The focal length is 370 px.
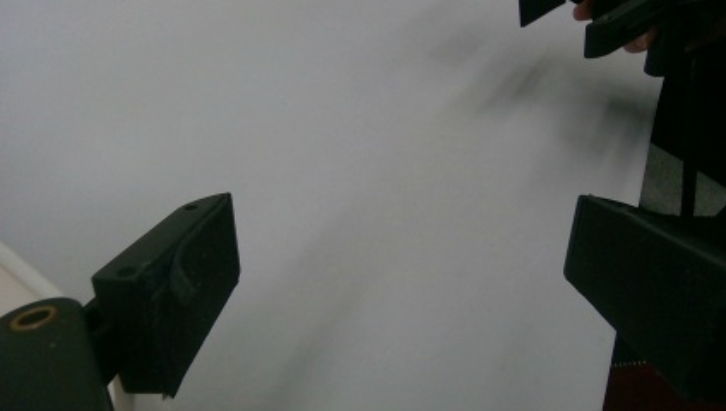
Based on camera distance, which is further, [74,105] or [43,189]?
[74,105]

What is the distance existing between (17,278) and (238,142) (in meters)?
0.123

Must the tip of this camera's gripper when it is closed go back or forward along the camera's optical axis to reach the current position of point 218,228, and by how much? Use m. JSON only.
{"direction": "back", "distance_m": 0.027}

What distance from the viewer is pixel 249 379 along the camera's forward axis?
0.525ft

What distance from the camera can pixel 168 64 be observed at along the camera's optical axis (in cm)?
25.6

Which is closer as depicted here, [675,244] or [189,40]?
[675,244]

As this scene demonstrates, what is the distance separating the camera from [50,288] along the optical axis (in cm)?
15.7

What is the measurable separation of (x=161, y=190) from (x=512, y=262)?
20.6 centimetres

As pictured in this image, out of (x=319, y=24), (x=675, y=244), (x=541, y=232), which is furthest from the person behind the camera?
(x=319, y=24)

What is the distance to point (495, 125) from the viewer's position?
0.295m

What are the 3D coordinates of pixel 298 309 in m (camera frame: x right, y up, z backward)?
(-0.031, -0.050, -0.181)

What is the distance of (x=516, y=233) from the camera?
0.778 ft

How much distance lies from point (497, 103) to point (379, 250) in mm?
184

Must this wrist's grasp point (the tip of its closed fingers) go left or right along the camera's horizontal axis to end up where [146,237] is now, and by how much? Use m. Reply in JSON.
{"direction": "left", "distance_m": 0.053}

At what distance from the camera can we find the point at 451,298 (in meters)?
0.202

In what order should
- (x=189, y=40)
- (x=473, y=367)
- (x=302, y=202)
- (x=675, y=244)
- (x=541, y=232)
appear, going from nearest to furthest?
(x=675, y=244) → (x=473, y=367) → (x=302, y=202) → (x=541, y=232) → (x=189, y=40)

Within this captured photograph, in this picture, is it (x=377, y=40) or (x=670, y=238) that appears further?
(x=377, y=40)

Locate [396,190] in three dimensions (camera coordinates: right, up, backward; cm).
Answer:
(2.1, 0.9, -23.6)

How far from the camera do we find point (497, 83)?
0.329 meters

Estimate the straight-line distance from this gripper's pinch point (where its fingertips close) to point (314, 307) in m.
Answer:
0.089

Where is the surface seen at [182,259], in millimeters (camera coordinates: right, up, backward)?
(-35, -10, -72)

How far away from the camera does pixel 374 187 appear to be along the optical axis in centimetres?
23.3

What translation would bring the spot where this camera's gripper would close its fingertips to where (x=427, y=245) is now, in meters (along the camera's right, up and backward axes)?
(0.028, -0.016, -0.105)

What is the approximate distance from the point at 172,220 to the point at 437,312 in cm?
15.0

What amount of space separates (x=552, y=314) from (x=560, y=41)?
0.319 meters

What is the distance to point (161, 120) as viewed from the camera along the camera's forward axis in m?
0.228

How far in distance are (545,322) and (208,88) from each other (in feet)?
0.842
